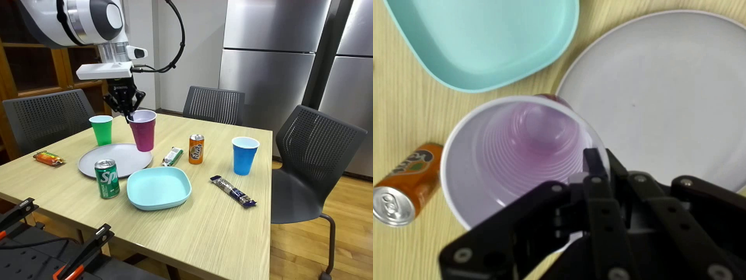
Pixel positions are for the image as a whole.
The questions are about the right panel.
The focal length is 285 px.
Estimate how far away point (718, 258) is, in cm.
7.6
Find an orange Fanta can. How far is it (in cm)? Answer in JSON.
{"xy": [409, 183], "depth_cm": 31.1}
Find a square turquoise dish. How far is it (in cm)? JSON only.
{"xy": [484, 42], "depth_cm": 33.1}
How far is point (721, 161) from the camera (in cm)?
35.3
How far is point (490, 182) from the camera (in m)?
0.20
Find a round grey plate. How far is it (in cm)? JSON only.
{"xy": [674, 97], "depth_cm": 32.9}
